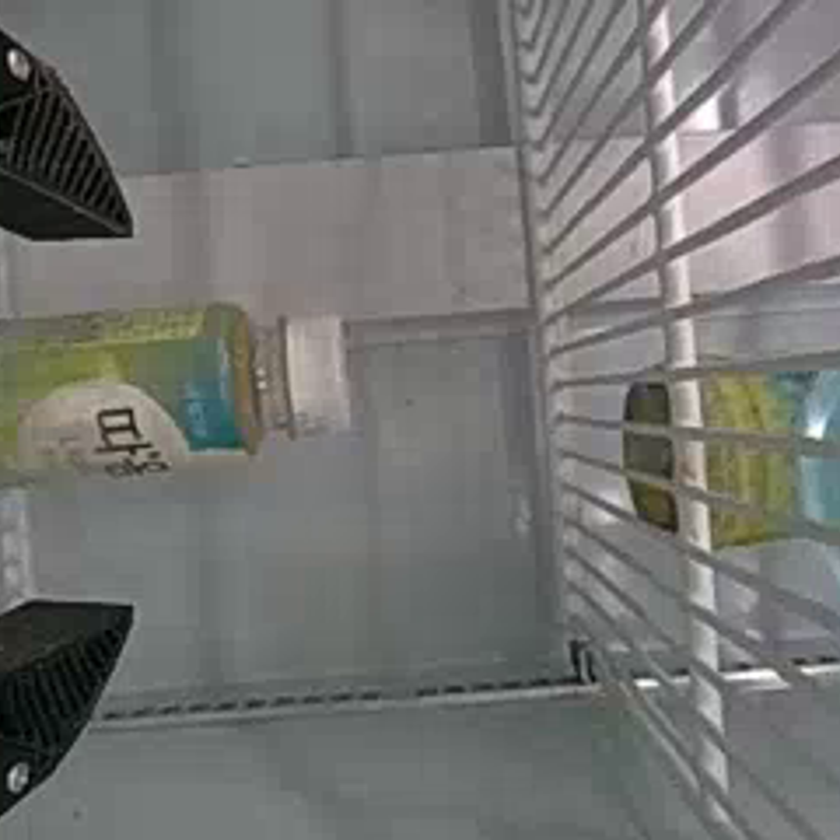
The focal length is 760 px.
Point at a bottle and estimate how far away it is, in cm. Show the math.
Pixel: (120, 393)
Opposite edges: (55, 319), (66, 469)
Apparent size = sqrt((66 - 55)^2 + (469 - 319)^2) = 150 px
Real size ≈ 4.8 cm
Depth = focal length * real size / apparent size = 760 * 4.8 / 150 = 24.3 cm
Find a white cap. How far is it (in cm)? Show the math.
Pixel: (313, 334)
Opposite edges: (313, 320), (323, 432)
Apparent size = sqrt((323 - 313)^2 + (432 - 320)^2) = 112 px
Real size ≈ 3.7 cm
Depth = focal length * real size / apparent size = 760 * 3.7 / 112 = 25.1 cm
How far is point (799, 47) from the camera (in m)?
0.41
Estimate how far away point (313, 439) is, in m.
0.41
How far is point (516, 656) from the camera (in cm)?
40.1
